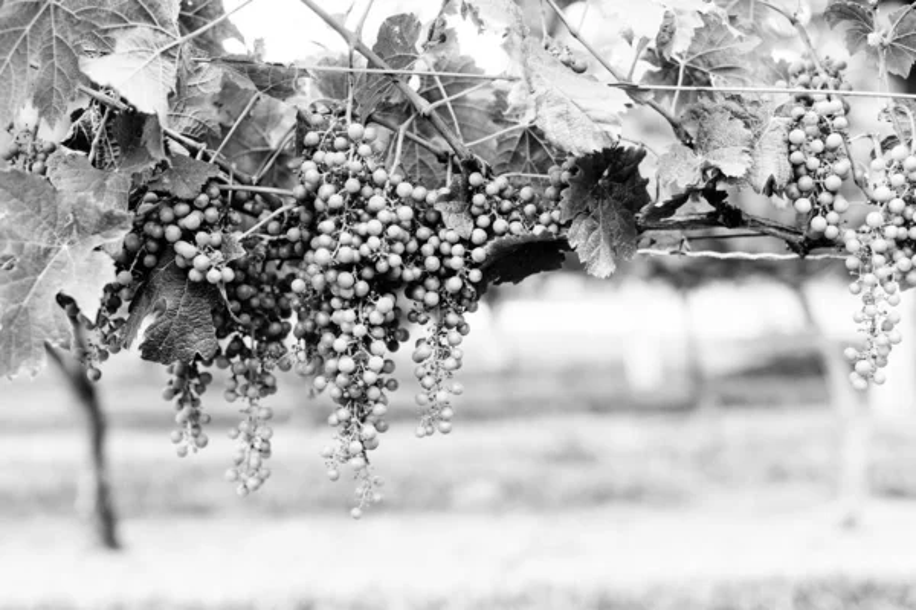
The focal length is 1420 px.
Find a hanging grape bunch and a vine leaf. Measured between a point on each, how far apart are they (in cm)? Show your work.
Hanging grape bunch: pixel (819, 147), depth ≈ 121.2 cm
Vine leaf: pixel (605, 208), depth ≈ 122.1 cm
Gap in the image plane ≈ 18.9 cm
Depth gap = 122.1 - 121.2 = 0.9 cm
Distance = sqrt(gap in the image plane^2 + depth gap^2) = sqrt(18.9^2 + 0.9^2) = 18.9 cm
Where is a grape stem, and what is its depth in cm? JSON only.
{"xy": [257, 189], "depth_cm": 123.6}
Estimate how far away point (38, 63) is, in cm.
114.6
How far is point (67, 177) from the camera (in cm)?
115.8
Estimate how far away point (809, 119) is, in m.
1.22
